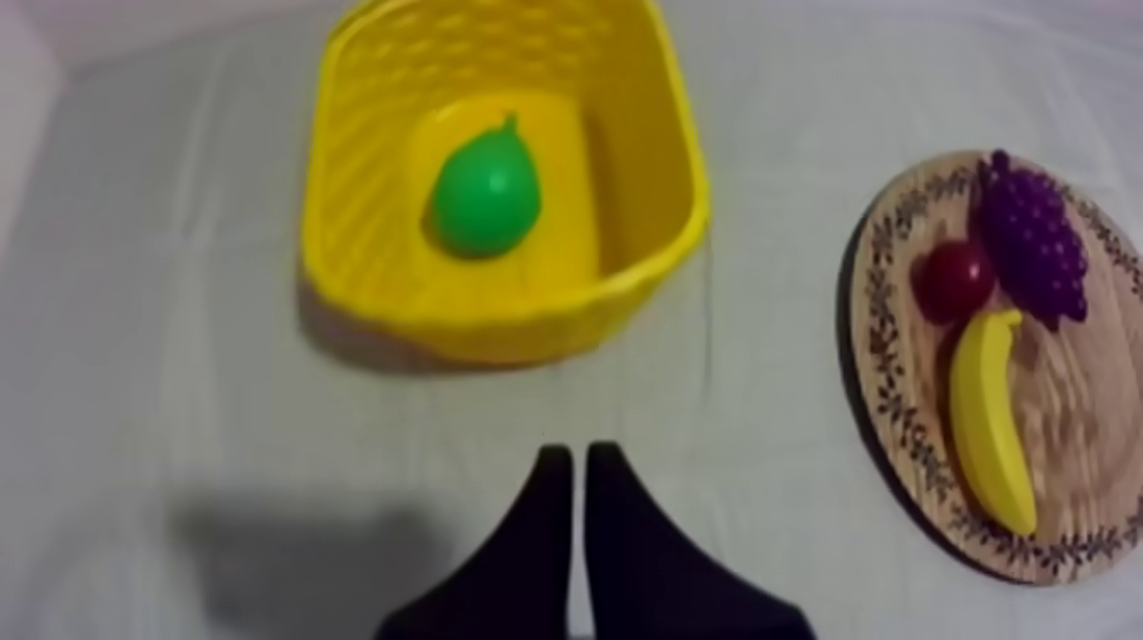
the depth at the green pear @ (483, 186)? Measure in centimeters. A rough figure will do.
I'd estimate 36 cm.

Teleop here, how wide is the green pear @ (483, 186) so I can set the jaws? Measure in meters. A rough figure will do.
0.06 m

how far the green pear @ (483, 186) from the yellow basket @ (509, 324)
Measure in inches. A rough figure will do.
~5 in

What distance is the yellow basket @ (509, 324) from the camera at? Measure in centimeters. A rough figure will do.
Looks like 28 cm.

